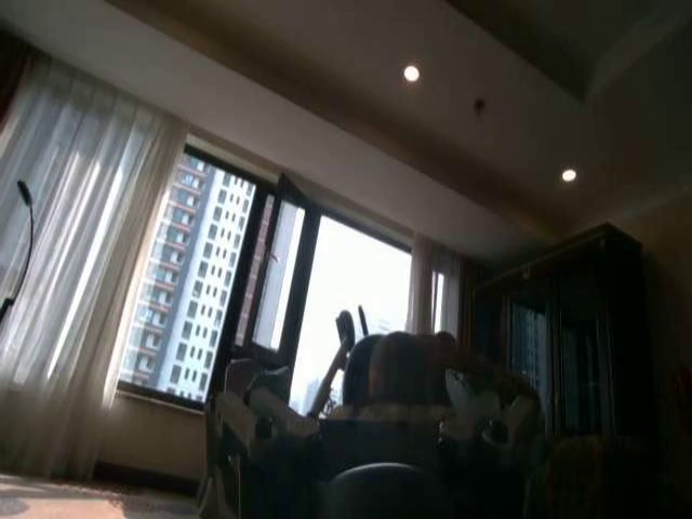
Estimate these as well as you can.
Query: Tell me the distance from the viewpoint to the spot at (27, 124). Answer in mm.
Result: about 2774 millimeters
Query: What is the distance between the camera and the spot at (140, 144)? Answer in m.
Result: about 3.061 meters
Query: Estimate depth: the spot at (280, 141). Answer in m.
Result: about 3.043 meters
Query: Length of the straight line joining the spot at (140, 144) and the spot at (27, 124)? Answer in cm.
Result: about 77.5 centimeters
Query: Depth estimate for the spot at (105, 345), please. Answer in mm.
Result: about 2644 millimeters
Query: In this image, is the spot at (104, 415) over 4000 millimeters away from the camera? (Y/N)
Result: N
